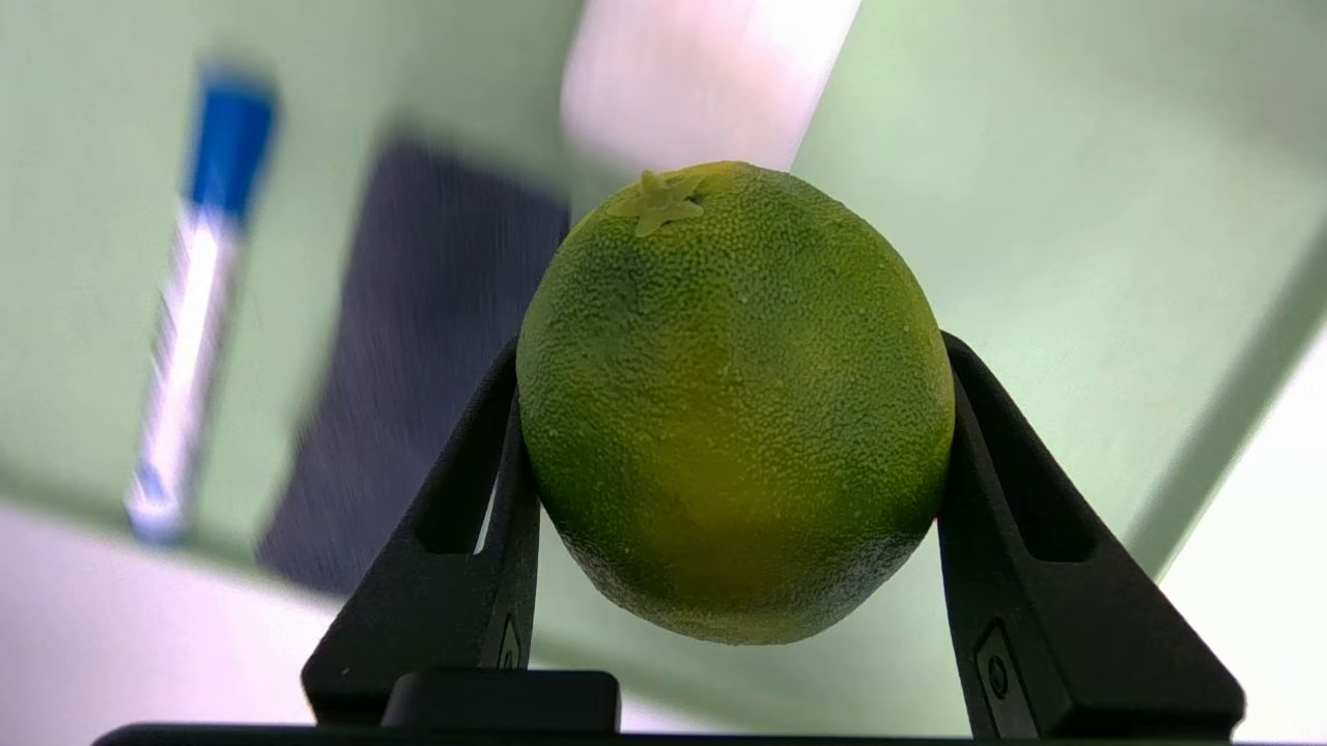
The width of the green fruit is 6.0 cm.
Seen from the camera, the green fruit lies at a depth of 8.2 cm.
